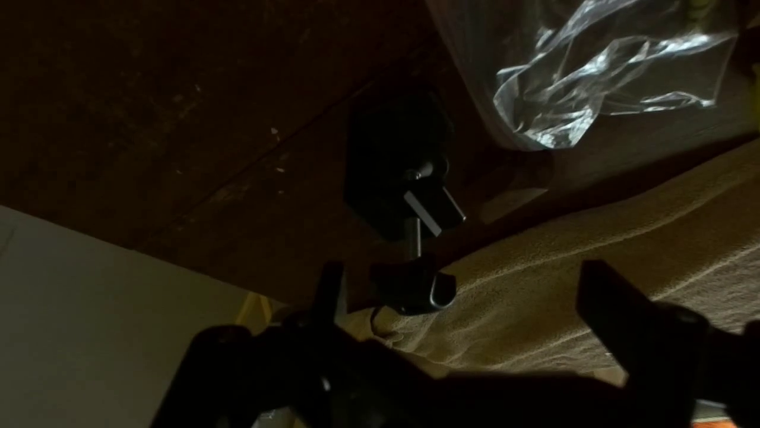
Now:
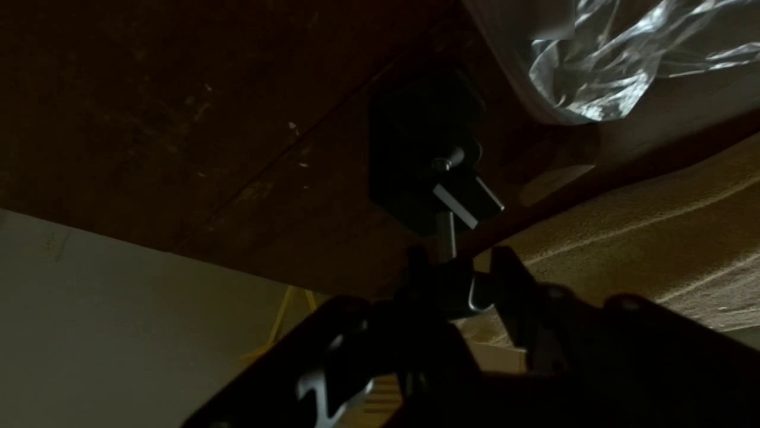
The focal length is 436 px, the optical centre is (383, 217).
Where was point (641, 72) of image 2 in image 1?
[587, 108]
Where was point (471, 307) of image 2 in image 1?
[432, 302]
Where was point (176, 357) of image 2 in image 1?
[119, 369]
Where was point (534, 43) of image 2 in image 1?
[498, 73]
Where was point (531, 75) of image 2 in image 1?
[494, 101]
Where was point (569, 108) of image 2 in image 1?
[526, 134]
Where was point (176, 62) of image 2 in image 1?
[170, 61]
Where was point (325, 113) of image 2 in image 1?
[307, 122]
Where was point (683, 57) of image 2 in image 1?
[622, 98]
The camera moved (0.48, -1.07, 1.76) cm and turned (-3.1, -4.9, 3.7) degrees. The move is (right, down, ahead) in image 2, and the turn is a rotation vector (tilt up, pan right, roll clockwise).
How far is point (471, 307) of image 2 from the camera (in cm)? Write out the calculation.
In image 1: (432, 302)
Lens distortion: small
With the camera's turn undone = (432, 302) rotated by (3.1, 4.9, -3.7) degrees = (474, 274)
Disparity in y = 274 - 307 = -33 px
Pixels from centre = 274 - 217 = 57 px
Depth = (focal length * move down - pixels from centre * move ahead) / disparity = (436 * (-1.07) - 57 * 1.76) / (-33) = (-466.52 - 100.32) / (-33) = -566.84 / (-33) = 17.2 cm
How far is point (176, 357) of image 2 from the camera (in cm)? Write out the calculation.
In image 1: (119, 369)
Lens distortion: small
With the camera's turn undone = (119, 369) rotated by (3.1, 4.9, -3.7) degrees = (180, 351)
Disparity in y = 351 - 357 = -6 px, too small to triangulate
Depth by eye: about 135.6 cm
